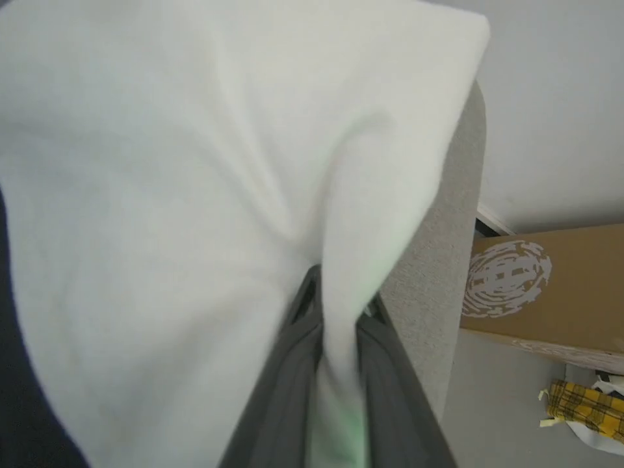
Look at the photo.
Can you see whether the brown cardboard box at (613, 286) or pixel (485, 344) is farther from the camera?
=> Pixel (485, 344), it's more distant.
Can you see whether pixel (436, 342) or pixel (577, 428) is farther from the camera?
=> Pixel (577, 428), it's more distant.
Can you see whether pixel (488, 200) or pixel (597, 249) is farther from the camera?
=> Pixel (488, 200), it's more distant.
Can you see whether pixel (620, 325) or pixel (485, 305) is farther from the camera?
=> Pixel (485, 305), it's more distant.
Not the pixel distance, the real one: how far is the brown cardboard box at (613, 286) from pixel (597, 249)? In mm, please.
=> Around 79 mm, point to point.
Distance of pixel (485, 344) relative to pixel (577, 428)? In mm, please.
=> 531 mm or so.
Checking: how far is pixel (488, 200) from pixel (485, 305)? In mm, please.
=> They're about 251 mm apart.
